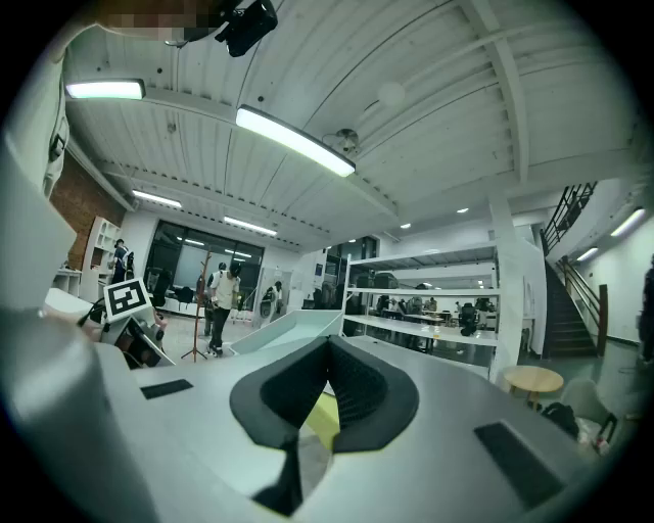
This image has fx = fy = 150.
Along the camera's viewing axis, the spot at pixel 251,266 is 4.84 metres out.
Along the camera's viewing axis, the spot at pixel 324,180 is 2.12 metres out.
Along the camera's viewing axis, the spot at pixel 312,304 is 5.21 metres out.
Along the camera's viewing axis, the spot at pixel 196,225 is 3.85 metres out.
Along the camera's viewing axis, the spot at pixel 411,333 is 1.43 metres out.
